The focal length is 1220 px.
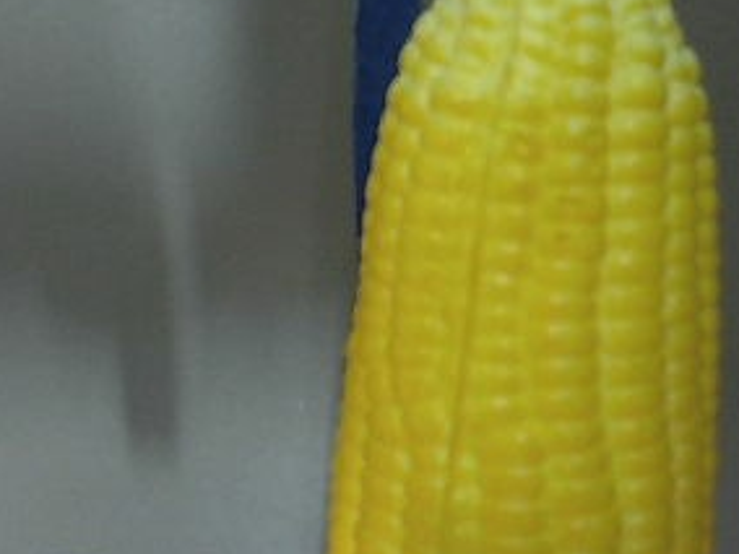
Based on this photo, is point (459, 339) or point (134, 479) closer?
point (459, 339)

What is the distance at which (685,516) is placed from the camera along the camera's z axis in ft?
0.499

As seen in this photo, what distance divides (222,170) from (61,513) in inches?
2.66

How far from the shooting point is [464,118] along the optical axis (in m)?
0.142

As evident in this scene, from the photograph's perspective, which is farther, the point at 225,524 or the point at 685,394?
the point at 225,524

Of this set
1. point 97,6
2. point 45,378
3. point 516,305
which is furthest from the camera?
point 45,378

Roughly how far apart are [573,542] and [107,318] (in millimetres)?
87

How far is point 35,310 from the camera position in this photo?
19.7 cm

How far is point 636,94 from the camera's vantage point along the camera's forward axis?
0.456 feet

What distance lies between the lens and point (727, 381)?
0.200 m

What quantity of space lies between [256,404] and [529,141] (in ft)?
0.271

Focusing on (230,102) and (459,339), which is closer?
(459,339)

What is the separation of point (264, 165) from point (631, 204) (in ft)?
0.220

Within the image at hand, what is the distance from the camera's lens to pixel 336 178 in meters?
0.188

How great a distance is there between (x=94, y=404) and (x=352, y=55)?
7.2cm

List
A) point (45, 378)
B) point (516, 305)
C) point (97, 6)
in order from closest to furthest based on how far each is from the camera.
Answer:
point (516, 305) → point (97, 6) → point (45, 378)

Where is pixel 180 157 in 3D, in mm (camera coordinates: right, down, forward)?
(-29, -18, 187)

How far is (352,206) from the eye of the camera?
0.190 meters

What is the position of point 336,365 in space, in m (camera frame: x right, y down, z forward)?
(-0.005, 0.014, 0.200)

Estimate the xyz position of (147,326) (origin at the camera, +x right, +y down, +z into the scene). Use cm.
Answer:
(-3.6, 0.8, 19.8)

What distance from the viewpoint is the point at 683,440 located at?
14.9cm

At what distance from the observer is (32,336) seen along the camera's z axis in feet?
0.654
